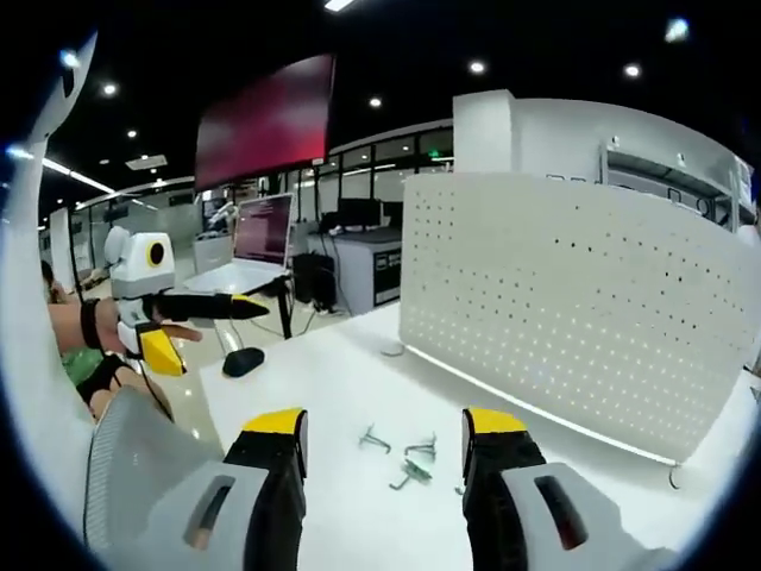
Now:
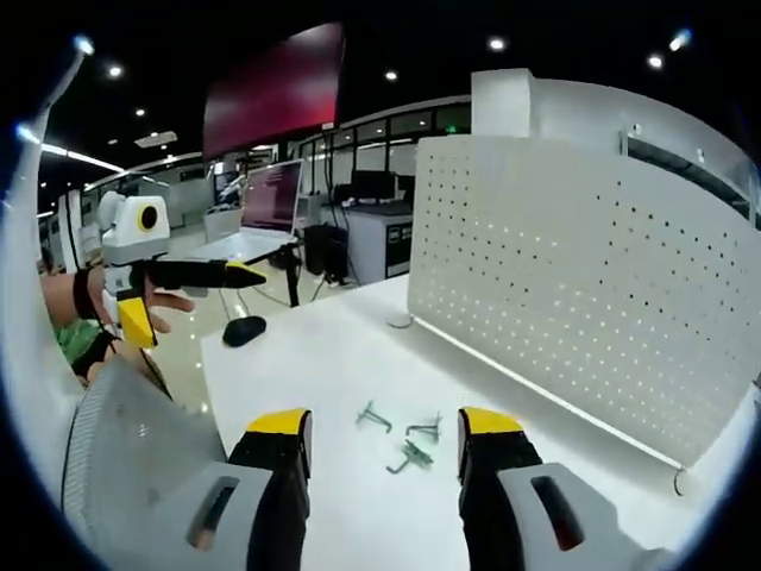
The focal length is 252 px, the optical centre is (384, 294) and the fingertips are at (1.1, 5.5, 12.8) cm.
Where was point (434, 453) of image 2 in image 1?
[432, 469]
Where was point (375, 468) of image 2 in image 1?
[378, 485]
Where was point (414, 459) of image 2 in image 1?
[414, 476]
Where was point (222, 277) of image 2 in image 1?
[229, 310]
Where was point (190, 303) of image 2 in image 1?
[198, 334]
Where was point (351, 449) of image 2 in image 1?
[354, 469]
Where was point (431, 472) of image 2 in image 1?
[430, 487]
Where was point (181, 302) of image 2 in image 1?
[188, 333]
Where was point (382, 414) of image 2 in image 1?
[381, 437]
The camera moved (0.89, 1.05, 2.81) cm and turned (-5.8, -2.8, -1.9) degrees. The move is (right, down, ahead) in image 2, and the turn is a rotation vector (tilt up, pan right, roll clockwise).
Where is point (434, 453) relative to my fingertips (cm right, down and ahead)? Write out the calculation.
Same point in image 1: (432, 469)
Lens distortion: too large to triangulate
Estimated depth ~ 25.7 cm
Right of the camera ~ 6.1 cm
Down from the camera ~ 19.2 cm
Offset = (right, down, depth) - fingertips = (6.1, 19.2, 25.7) - (1.1, 5.5, 12.8) = (5.0, 13.7, 12.9) cm
Would closing now pinch that exact spot? no
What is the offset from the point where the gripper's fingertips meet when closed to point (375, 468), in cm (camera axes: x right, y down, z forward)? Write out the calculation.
Same point in image 1: (378, 485)
Lens distortion: too large to triangulate
Estimated depth ~ 23.7 cm
Right of the camera ~ -1.0 cm
Down from the camera ~ 19.8 cm
Offset = (right, down, depth) - fingertips = (-1.0, 19.8, 23.7) - (1.1, 5.5, 12.8) = (-2.1, 14.3, 10.9) cm
Would closing now pinch that exact spot? no
